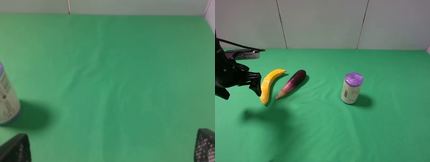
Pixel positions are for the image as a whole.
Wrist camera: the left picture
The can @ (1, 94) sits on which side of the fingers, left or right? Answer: Left
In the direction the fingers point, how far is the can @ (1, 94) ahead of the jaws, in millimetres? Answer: Roughly 216 mm
